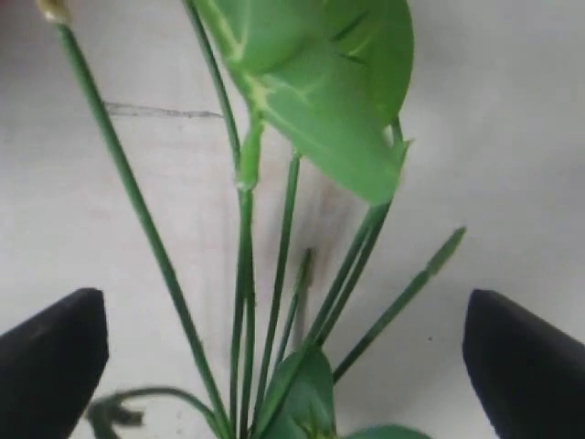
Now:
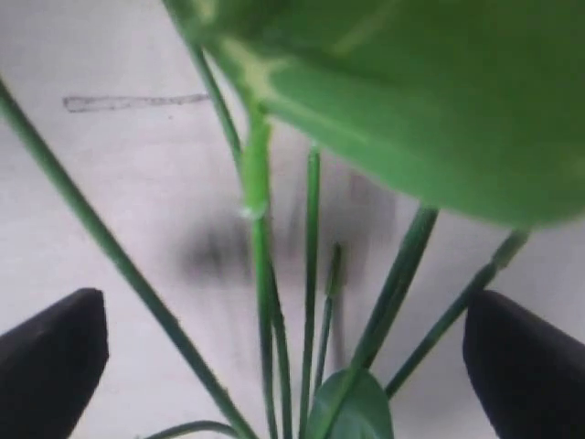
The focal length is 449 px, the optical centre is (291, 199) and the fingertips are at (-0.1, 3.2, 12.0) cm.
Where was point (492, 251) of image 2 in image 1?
[428, 259]
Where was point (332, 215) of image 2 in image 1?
[304, 227]
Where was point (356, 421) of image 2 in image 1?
[305, 389]
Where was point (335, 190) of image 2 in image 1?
[309, 206]
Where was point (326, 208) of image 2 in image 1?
[300, 219]
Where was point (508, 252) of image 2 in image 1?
[440, 261]
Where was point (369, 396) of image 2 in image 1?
[319, 367]
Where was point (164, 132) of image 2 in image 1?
[173, 138]
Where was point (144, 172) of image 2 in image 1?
[154, 169]
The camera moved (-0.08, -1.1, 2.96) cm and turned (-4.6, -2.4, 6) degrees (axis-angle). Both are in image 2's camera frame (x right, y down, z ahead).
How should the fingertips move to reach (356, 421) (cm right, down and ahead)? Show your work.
In image 1: (305, 389)
Lens distortion: small
Corrected for the turn = (305, 389) rotated by (4.6, 2.4, -6) degrees = (341, 345)
Shift in y = 345 − 421 = -76 px
Pixels from centre = 345 − 199 = 146 px
Depth = (focal length × move down − pixels from centre × move ahead) ÷ shift = (449 × (-1.1) − 146 × 2.96) ÷ (-76) = (-493.9 − 432.16) ÷ (-76) = -926.06 ÷ (-76) = 12.2 cm
Right of the camera = (x − centre x) × depth ÷ focal length = (356 − 291) × 12.2 ÷ 449 = 1.8 cm
Down from the camera = (y − centre y) × depth ÷ focal length = (421 − 199) × 12.2 ÷ 449 = 6.0 cm
From the fingertips = (right, down, depth) − fingertips = (1.8, 6.0, 12.2) − (-0.1, 3.2, 12.0) = (1.9, 2.8, 0.2) cm
If I closed now, would that point be between the fingertips? no
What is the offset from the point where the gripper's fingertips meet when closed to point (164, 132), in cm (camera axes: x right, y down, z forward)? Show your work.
In image 1: (173, 138)
Lens distortion: small
Corrected for the turn = (173, 138) rotated by (4.6, 2.4, -6) degrees = (184, 114)
Shift in x = 184 − 164 = 20 px
Pixels from centre = 184 − 291 = -107 px
Depth = (focal length × move right − pixels from centre × move ahead) ÷ shift = (449 × (-0.08) − (-107) × 2.96) ÷ 20 = (-35.92 − (-316.72)) ÷ 20 = 280.8 ÷ 20 = 14.0 cm
Right of the camera = (x − centre x) × depth ÷ focal length = (164 − 291) × 14.0 ÷ 449 = -4.0 cm
Down from the camera = (y − centre y) × depth ÷ focal length = (132 − 199) × 14.0 ÷ 449 = -2.1 cm
From the fingertips = (right, down, depth) − fingertips = (-4.0, -2.1, 14.0) − (-0.1, 3.2, 12.0) = (-3.9, -5.3, 2.0) cm
If I closed now, would that point be between the fingertips? no
